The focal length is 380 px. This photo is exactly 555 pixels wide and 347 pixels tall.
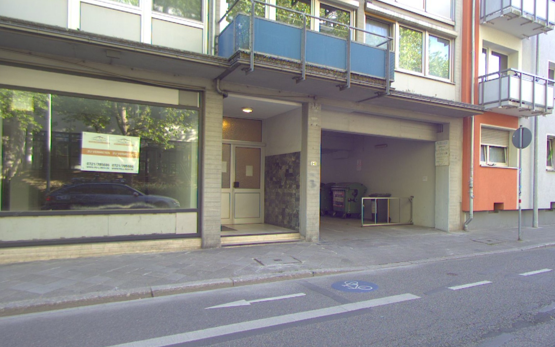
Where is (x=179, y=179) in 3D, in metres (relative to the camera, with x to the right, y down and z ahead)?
(-2.40, 0.14, 9.60)

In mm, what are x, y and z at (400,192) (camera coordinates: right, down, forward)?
(4577, 683, 13788)

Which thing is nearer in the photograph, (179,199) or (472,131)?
(179,199)

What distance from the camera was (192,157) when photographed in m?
8.88

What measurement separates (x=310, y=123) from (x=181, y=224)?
12.7ft

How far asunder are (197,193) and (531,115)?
41.1 feet

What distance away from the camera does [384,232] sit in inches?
422

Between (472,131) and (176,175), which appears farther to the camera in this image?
(472,131)

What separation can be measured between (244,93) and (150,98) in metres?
2.10

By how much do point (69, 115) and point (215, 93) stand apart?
654 cm

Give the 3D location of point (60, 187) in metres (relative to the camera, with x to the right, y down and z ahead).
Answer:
(-10.65, 0.68, 19.46)

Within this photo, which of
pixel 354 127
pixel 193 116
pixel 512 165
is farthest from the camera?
pixel 512 165

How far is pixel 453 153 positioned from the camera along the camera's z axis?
466 inches

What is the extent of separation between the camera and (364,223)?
1252cm

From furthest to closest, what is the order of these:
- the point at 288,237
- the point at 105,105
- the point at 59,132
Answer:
the point at 59,132
the point at 288,237
the point at 105,105

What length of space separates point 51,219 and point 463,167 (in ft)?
36.7

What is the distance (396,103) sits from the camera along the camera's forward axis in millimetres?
10375

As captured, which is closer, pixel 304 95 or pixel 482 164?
pixel 304 95

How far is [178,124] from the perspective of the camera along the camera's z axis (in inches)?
387

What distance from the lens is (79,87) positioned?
7.40 meters

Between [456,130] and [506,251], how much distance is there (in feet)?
14.8

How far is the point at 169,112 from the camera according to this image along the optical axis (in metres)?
9.10

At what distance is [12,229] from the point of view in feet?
22.6
